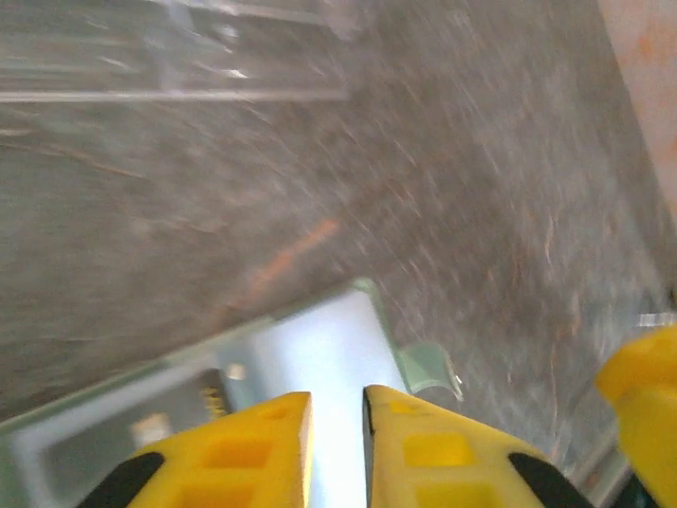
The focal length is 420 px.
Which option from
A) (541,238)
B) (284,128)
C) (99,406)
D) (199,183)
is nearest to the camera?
(99,406)

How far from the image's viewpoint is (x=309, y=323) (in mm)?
178

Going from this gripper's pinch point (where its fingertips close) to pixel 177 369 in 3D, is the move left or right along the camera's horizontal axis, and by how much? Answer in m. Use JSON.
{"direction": "left", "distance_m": 0.055}

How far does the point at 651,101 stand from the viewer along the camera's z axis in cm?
55.3

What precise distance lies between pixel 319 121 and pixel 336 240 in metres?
0.06

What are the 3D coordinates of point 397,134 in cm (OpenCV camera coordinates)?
(3.8, -7.1, 24.6)

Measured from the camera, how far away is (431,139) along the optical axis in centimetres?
26.4

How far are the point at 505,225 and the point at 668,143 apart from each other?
0.43 meters

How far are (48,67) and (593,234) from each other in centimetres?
41.4

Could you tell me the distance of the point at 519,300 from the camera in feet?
0.93

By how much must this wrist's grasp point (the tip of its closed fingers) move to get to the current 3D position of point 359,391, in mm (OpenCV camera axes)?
(10, 25, 90)

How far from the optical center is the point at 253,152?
0.608 feet

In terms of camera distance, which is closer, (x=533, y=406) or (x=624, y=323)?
(x=533, y=406)

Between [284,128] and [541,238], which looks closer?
[284,128]

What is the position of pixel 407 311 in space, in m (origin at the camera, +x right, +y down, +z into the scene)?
(0.039, 0.030, 0.220)

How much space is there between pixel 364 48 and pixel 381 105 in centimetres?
3.6

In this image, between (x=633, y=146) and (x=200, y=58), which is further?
(x=633, y=146)

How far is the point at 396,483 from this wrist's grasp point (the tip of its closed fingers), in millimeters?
38

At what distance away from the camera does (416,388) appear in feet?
0.69

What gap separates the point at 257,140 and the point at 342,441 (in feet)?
0.45

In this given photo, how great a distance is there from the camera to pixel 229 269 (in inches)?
6.57

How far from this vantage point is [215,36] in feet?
0.61

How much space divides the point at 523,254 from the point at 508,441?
0.848ft

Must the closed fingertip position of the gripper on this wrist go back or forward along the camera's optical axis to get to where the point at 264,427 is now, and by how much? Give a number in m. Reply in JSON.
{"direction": "back", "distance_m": 0.021}

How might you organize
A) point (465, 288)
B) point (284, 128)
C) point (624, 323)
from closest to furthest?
point (284, 128) < point (465, 288) < point (624, 323)

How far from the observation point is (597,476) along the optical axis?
29.3 cm

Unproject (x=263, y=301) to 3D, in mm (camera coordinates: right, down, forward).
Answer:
(-29, 19, 173)
